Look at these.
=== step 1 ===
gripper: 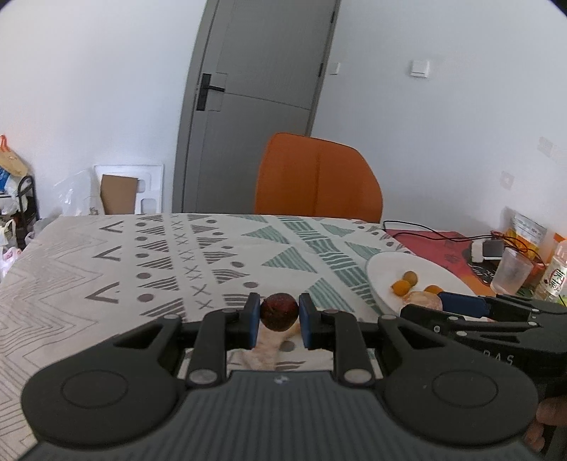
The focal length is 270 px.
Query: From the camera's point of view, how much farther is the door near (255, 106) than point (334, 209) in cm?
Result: 64.3 cm
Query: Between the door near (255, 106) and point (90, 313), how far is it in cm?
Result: 159.5 cm
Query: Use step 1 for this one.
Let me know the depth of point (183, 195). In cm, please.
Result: 160.8 cm
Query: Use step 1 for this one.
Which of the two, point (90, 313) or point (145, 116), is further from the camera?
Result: point (145, 116)
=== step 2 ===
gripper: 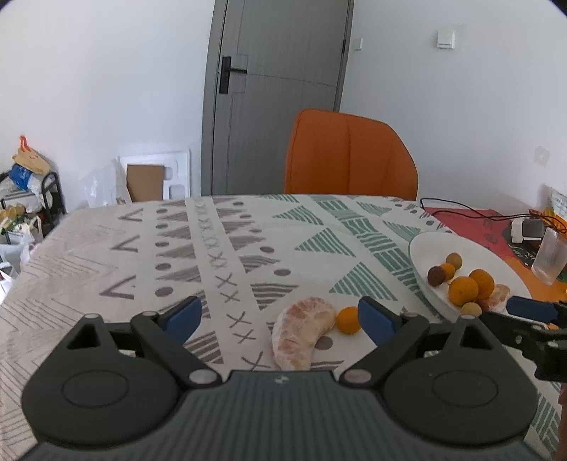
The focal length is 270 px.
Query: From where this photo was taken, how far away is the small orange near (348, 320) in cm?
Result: 21.9 cm
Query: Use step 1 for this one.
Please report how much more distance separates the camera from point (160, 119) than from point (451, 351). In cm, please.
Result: 127.4 cm
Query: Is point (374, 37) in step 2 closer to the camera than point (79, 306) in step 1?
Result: nope
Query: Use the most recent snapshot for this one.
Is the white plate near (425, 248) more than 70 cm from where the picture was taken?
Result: nope
